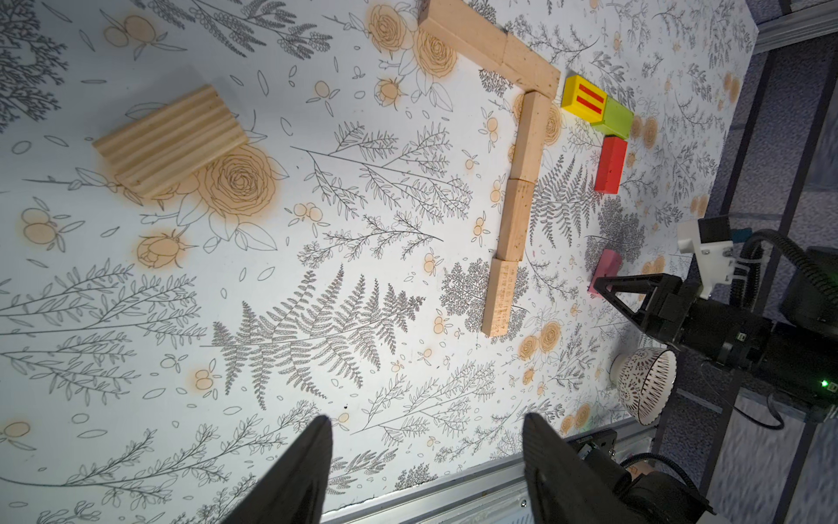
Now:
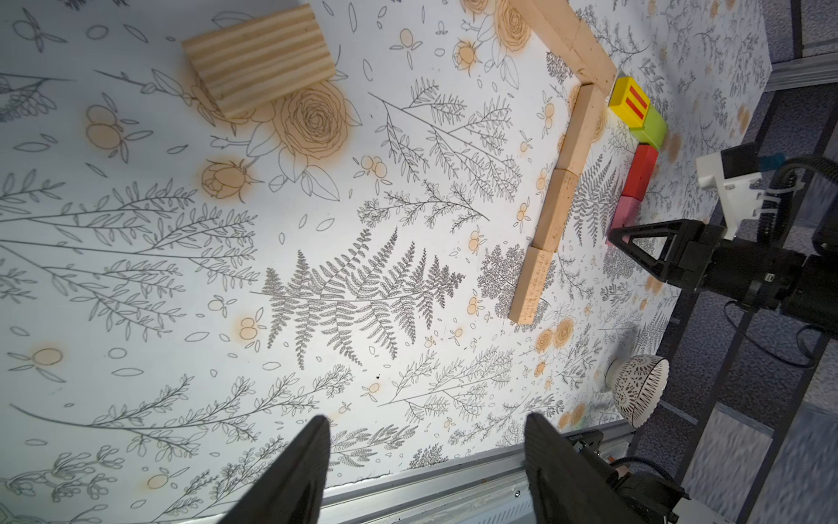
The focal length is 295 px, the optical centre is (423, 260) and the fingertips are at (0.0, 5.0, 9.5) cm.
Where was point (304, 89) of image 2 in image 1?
[224, 157]
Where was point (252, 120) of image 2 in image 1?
[178, 193]
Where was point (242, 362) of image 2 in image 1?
[201, 410]
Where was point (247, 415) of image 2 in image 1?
[215, 458]
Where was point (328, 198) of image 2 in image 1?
[265, 249]
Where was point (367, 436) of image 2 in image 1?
[344, 464]
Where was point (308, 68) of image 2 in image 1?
[218, 140]
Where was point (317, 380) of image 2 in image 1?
[282, 418]
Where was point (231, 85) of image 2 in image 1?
[146, 171]
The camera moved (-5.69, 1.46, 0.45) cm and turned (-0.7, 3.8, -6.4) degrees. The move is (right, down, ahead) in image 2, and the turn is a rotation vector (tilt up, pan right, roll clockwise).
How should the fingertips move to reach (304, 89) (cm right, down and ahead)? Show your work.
Match in image 1: (224, 157)
Lens distortion: small
Corrected for the turn = (224, 157) rotated by (0.7, -3.8, 6.4) degrees = (207, 124)
Shift in x = 207 - 304 = -97 px
Pixels from centre = 207 - 423 = -216 px
Depth = (focal length × move right - pixels from centre × move ahead) / shift = (295 × (-5.69) - (-216) × 0.45) / (-97) = (-1678.55 - (-97.2)) / (-97) = -1581.35 / (-97) = 16.3 cm
Right of the camera ≈ -6.6 cm
Down from the camera ≈ -8.9 cm
Offset = (right, down, depth) - fingertips = (-6.6, -8.9, 16.3) - (0.0, 5.0, 9.5) = (-6.6, -13.9, 6.8) cm
Between the fingers? no
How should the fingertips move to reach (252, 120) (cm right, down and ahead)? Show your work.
Match in image 1: (178, 193)
Lens distortion: small
Corrected for the turn = (178, 193) rotated by (0.7, -3.8, 6.4) degrees = (152, 155)
Shift in x = 152 - 252 = -100 px
Pixels from centre = 152 - 423 = -271 px
Depth = (focal length × move right - pixels from centre × move ahead) / shift = (295 × (-5.69) - (-271) × 0.45) / (-100) = (-1678.55 - (-121.95)) / (-100) = -1556.6 / (-100) = 15.6 cm
Right of the camera ≈ -9.1 cm
Down from the camera ≈ -7.0 cm
Offset = (right, down, depth) - fingertips = (-9.1, -7.0, 15.6) - (0.0, 5.0, 9.5) = (-9.1, -12.0, 6.1) cm
Between the fingers? no
